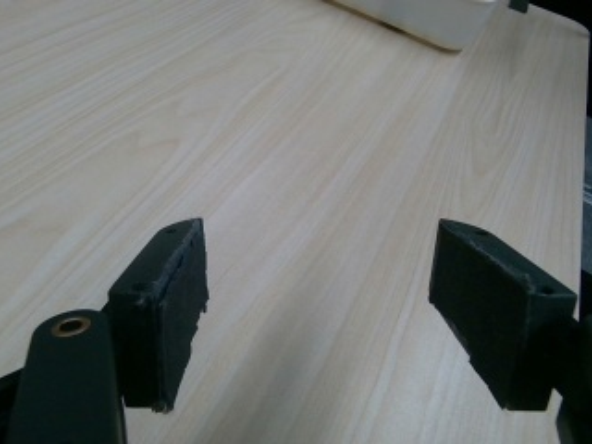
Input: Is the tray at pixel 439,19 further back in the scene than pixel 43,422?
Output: Yep.
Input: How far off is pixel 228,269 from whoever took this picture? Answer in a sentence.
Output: From where the picture was taken, pixel 228,269 is about 7.4 inches away.
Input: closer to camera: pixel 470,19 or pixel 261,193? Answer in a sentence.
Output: Between pixel 470,19 and pixel 261,193, the lens is nearest to pixel 261,193.
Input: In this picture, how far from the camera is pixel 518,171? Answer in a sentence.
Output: The scene depth at pixel 518,171 is 10.9 inches.
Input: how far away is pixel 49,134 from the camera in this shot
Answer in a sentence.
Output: Pixel 49,134 lies at roughly 8.6 inches from the camera.
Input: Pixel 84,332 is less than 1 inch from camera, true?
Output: Nope.
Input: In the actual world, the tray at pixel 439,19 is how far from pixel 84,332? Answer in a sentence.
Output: Going straight from the tray at pixel 439,19 to pixel 84,332 covers 14.7 inches.
